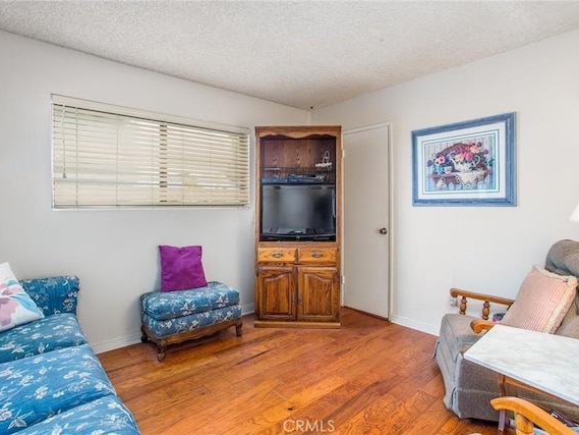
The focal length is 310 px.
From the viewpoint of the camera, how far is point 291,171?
3.65 meters

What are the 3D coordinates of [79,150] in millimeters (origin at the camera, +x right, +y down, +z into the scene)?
(-1740, -560, 2701)

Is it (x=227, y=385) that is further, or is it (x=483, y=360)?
(x=227, y=385)

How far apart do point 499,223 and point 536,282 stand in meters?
0.77

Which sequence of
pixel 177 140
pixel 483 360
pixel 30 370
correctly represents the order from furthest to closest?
1. pixel 177 140
2. pixel 30 370
3. pixel 483 360

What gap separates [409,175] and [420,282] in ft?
3.58

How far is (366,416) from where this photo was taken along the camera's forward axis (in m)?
1.85

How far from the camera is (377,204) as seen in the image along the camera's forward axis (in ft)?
11.4

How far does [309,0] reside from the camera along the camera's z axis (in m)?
1.92

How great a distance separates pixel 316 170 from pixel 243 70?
128 centimetres

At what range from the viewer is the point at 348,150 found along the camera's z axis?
3764mm

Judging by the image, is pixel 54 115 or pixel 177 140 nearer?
pixel 54 115

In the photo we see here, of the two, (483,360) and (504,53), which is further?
(504,53)

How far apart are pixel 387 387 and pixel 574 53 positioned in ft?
8.92

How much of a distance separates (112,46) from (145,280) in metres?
2.00

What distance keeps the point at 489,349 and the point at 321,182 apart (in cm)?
239

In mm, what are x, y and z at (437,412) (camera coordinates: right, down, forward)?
(897, 1178, 1867)

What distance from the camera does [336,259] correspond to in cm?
320

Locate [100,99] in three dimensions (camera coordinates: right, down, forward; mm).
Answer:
(-1607, -1006, 2756)

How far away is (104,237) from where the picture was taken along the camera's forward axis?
2.80m

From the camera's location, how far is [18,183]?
2.44m

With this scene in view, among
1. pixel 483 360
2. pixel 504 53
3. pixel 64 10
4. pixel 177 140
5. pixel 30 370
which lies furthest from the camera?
pixel 177 140

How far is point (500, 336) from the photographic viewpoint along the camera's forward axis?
1316 millimetres
